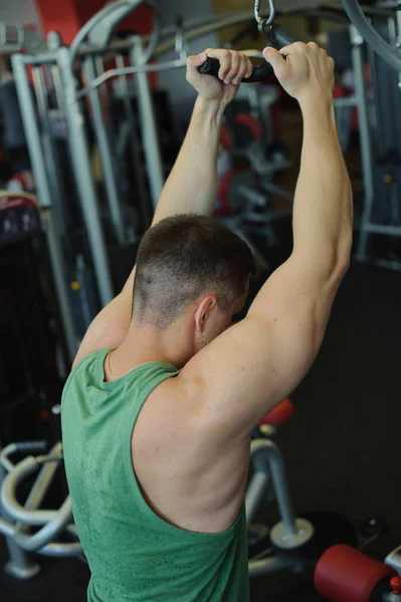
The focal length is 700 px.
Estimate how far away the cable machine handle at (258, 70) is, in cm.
120.8
